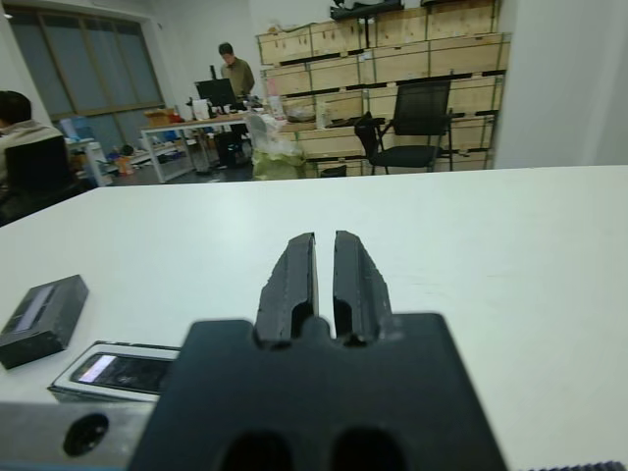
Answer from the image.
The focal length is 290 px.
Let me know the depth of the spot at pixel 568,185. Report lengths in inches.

It's roughly 18.7in from the lens.

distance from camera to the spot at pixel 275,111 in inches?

The spot at pixel 275,111 sits about 115.8in away.

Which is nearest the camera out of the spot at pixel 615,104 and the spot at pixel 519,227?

The spot at pixel 519,227 is closest.

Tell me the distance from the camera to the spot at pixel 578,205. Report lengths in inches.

16.1in from the camera.

